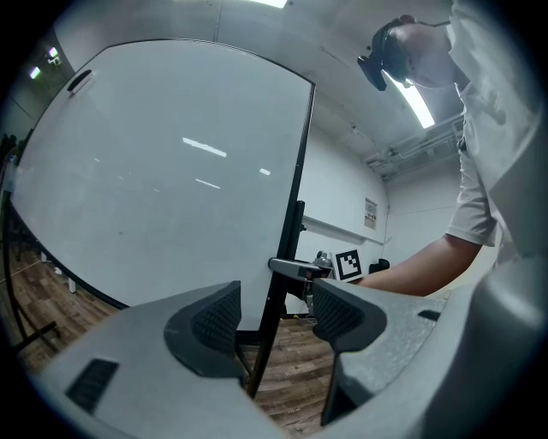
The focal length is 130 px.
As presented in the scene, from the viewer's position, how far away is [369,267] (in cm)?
231.7

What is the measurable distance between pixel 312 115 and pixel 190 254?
8.548 ft

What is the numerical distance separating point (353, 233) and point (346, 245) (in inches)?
10.31

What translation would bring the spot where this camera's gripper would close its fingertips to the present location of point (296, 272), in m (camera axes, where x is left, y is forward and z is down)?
(-0.029, 0.122, 0.045)

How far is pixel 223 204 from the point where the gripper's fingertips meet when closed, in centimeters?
12.6

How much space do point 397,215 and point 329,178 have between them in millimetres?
2047

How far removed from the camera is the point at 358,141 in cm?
204.8

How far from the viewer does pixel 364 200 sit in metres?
2.291

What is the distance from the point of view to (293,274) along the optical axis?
0.233m

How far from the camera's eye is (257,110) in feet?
0.657

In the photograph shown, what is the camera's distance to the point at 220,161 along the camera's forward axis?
0.561 ft

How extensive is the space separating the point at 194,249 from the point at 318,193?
6.381 ft

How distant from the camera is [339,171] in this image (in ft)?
6.899

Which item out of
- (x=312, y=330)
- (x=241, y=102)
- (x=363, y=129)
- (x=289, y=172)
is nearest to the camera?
(x=241, y=102)

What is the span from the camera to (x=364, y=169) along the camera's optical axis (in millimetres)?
2413

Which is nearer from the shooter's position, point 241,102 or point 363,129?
point 241,102

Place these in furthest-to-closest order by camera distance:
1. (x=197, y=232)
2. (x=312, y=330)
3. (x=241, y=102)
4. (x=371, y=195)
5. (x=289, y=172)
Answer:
(x=371, y=195)
(x=312, y=330)
(x=289, y=172)
(x=241, y=102)
(x=197, y=232)

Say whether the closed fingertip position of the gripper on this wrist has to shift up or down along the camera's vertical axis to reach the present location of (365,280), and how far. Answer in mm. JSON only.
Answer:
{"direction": "down", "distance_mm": 67}

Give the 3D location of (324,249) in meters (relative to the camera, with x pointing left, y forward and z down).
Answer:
(-0.759, 1.941, 0.473)

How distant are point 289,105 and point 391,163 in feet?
11.001

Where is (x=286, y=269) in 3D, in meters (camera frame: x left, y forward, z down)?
(-0.018, 0.237, 0.095)

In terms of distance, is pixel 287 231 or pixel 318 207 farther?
pixel 318 207

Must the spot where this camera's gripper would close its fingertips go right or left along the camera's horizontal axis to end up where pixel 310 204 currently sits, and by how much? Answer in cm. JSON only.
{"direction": "right", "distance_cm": 47.6}

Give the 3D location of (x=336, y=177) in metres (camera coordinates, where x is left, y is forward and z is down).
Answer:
(-1.019, 2.053, -0.725)

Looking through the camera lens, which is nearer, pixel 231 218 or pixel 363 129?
pixel 231 218

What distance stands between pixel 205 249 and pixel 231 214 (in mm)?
60

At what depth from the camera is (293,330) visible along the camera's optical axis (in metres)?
1.403
